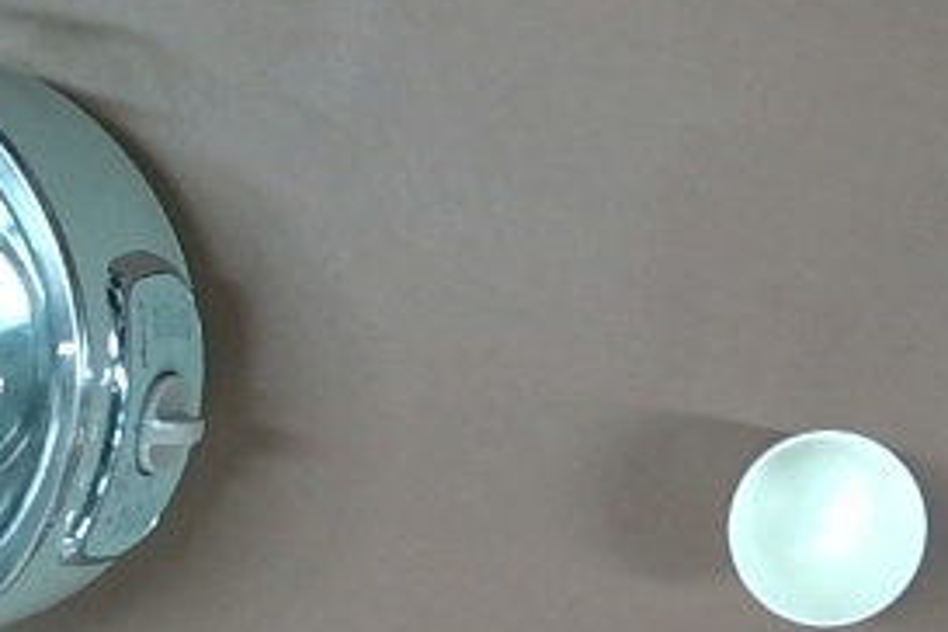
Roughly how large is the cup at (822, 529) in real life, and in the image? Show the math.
Actual span ≈ 7.6 cm
Edges: (730, 529), (925, 529)
Span in pixels = 925 − 730 = 195 px
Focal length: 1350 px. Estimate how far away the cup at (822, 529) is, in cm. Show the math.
Depth = focal length × actual span ÷ span in pixels = 1350 × 7.6 ÷ 195 = 52.6 cm
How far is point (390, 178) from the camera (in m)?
0.589
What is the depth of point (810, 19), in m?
0.580
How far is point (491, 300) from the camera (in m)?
0.596
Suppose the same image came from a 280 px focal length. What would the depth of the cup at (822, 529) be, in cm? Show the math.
Depth = focal length × actual span ÷ span in pixels = 280 × 7.6 ÷ 195 = 10.9 cm
